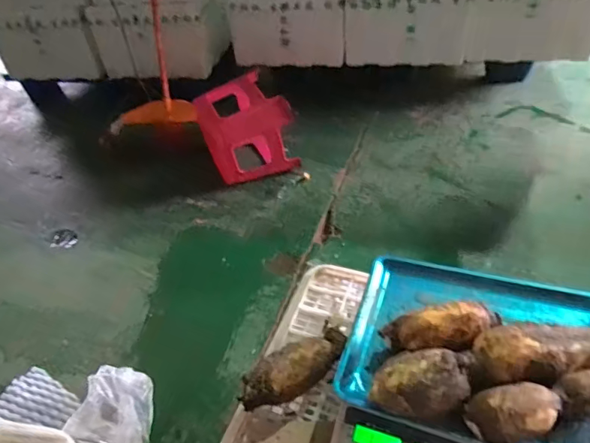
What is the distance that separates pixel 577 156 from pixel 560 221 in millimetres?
368

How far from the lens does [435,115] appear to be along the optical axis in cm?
188.9

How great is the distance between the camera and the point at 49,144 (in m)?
1.940

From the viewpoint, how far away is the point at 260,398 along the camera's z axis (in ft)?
2.012

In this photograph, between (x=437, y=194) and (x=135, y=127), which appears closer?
(x=437, y=194)

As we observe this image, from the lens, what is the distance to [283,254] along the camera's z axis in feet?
4.523

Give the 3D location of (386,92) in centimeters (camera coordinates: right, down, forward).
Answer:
(40.4, -57.0, 205.9)

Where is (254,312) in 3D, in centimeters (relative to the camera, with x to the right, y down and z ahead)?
(-10.5, 23.4, 119.4)

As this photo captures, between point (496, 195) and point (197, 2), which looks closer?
point (496, 195)

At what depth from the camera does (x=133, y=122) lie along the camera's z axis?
69.79 inches

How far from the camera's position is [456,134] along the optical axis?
1775 mm

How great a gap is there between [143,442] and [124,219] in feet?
3.089

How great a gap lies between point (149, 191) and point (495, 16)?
147.1 centimetres

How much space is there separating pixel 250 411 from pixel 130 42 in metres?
1.674

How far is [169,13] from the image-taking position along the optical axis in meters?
1.768

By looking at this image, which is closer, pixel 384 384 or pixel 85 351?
pixel 384 384

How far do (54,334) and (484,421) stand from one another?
1.056 m

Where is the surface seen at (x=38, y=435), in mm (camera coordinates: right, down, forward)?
(-321, 267, 582)

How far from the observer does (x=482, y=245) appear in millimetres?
1326

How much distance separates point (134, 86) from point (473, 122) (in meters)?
1.418

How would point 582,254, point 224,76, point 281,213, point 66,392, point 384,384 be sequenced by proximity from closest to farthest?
1. point 384,384
2. point 66,392
3. point 582,254
4. point 281,213
5. point 224,76

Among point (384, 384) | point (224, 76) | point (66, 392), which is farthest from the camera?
point (224, 76)

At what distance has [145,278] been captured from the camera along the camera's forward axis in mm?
1289
